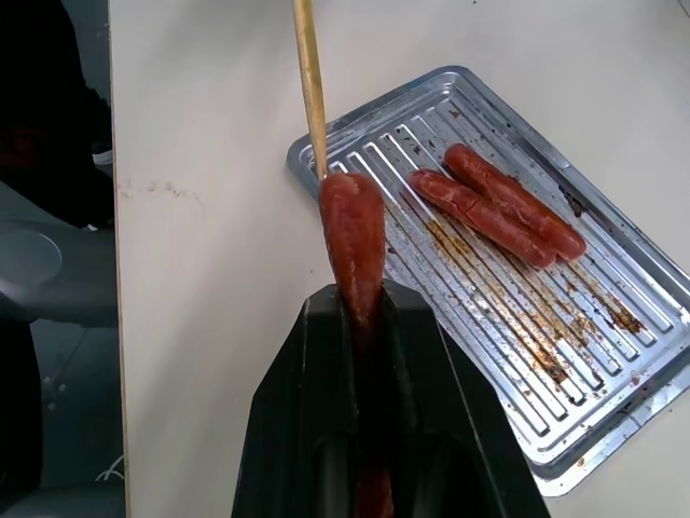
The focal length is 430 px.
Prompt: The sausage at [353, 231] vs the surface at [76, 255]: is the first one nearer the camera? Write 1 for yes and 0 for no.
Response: 1

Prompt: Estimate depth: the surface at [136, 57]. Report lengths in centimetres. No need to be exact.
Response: 29 centimetres

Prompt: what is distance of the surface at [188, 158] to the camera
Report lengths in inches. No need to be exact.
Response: 10 inches

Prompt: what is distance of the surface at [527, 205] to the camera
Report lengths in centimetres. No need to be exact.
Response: 23 centimetres

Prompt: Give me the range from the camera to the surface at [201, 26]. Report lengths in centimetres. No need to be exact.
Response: 30 centimetres

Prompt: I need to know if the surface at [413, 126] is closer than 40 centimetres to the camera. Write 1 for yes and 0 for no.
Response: 1

